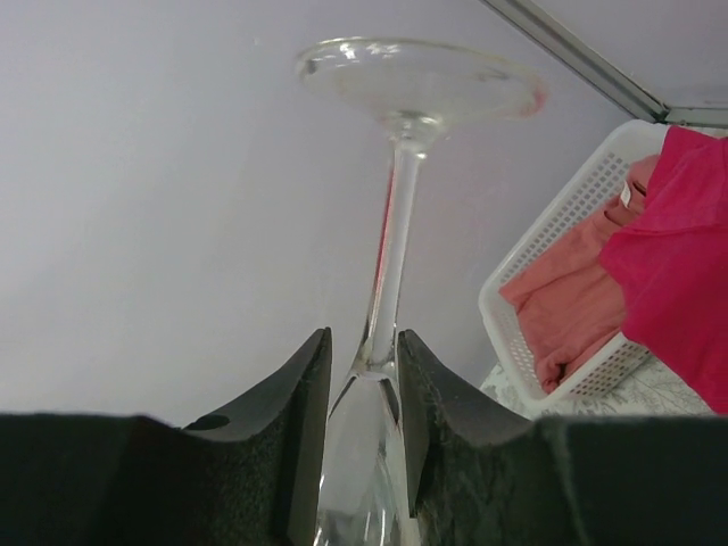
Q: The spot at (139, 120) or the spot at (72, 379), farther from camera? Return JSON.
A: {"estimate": "spot at (72, 379)"}
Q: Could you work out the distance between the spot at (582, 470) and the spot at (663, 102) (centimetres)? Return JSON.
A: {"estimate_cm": 85.0}
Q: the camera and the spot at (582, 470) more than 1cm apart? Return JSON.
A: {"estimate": true}
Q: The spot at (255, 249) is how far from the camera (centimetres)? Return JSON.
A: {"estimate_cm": 69.8}
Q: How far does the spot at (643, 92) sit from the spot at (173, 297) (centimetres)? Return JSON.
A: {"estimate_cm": 80.4}
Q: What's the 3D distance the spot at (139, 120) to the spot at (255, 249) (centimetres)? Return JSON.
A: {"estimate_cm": 23.8}
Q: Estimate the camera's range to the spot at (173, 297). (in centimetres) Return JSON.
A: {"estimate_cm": 70.4}
